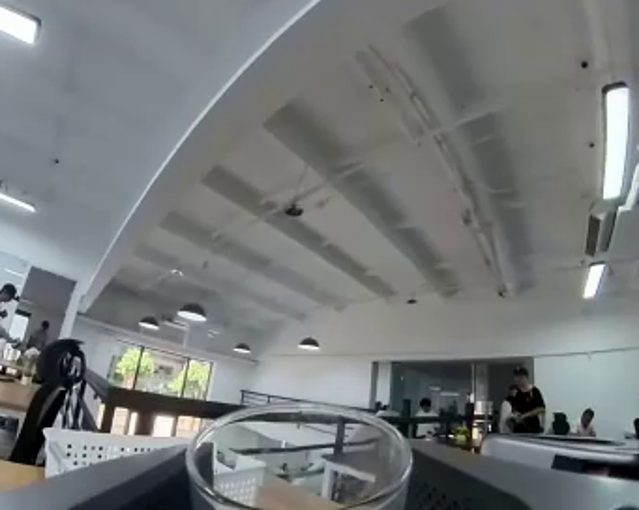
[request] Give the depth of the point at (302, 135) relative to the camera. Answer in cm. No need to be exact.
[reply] about 319 cm
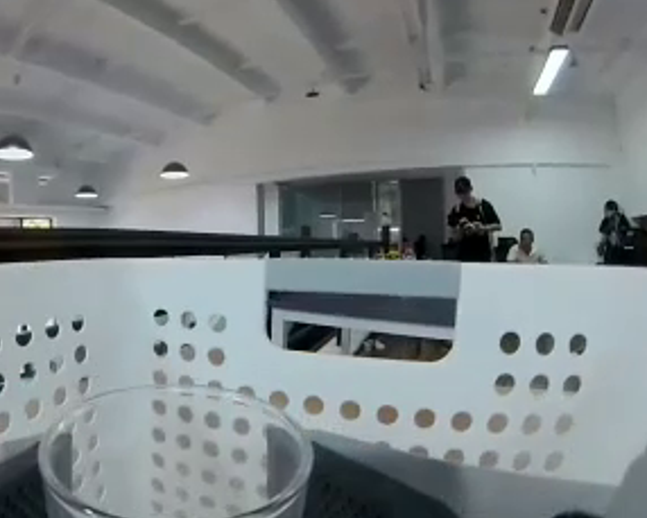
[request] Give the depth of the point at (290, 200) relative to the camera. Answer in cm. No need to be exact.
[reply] about 722 cm
